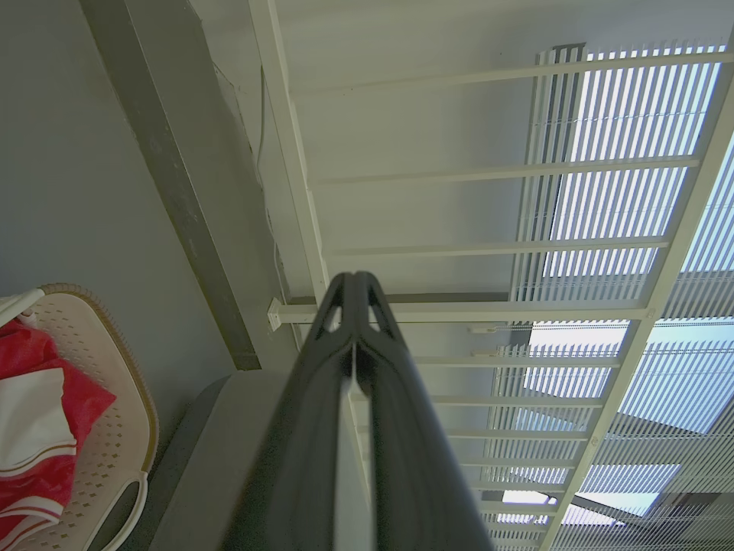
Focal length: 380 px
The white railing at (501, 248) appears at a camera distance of 88.3 centimeters.
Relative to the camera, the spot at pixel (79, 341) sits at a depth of 41.7 centimeters.
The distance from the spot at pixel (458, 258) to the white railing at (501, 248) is 27.4 centimeters.
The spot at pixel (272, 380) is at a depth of 74.4 centimeters.
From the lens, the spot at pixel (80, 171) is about 51.9 centimeters away.
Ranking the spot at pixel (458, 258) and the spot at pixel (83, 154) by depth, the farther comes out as the spot at pixel (458, 258).
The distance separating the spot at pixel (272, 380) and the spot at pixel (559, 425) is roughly 111.0 centimeters.
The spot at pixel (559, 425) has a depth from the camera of 136.2 centimeters.
